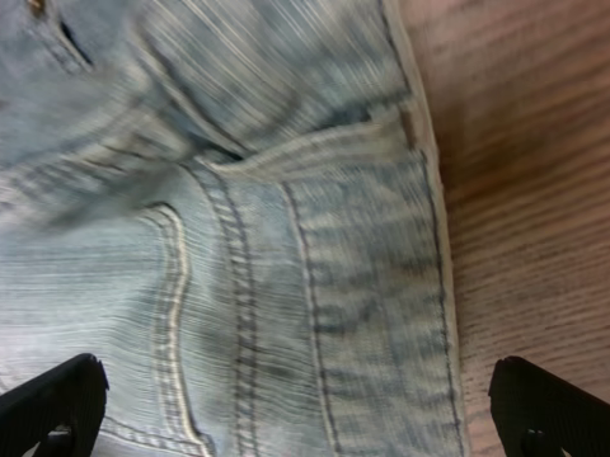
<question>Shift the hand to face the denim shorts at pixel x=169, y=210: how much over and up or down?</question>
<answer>50 millimeters to the left; 10 millimeters up</answer>
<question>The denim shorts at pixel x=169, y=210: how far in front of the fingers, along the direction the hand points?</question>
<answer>77 millimeters</answer>
